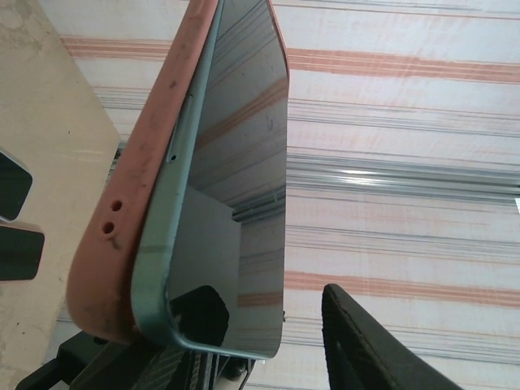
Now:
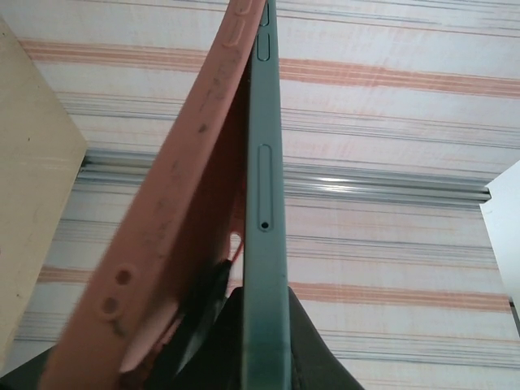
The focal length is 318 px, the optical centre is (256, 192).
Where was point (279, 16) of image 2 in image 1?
[310, 7]
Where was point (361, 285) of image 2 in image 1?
[389, 279]
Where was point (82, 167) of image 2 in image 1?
[115, 159]
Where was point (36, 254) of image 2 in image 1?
[75, 241]
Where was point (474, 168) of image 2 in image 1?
[510, 161]
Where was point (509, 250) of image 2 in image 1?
out of view
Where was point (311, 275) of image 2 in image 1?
[338, 268]
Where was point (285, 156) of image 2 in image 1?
[312, 148]
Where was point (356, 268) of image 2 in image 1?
[383, 261]
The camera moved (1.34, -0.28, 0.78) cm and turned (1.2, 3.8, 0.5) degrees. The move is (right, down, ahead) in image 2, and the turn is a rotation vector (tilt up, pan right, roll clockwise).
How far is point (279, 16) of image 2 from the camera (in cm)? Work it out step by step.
Match in image 1: (310, 7)
Lens distortion: small
Corrected for the turn = (310, 7) rotated by (-1.2, -3.8, -0.5) degrees = (286, 17)
Disparity in x = 286 - 279 = 7 px, too small to triangulate
Depth ≈ 42.8 cm
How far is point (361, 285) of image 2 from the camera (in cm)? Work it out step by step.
Match in image 1: (389, 279)
Lens distortion: small
Corrected for the turn = (389, 279) rotated by (-1.2, -3.8, -0.5) degrees = (366, 283)
Disparity in x = 366 - 361 = 5 px, too small to triangulate
Depth ≈ 66.1 cm
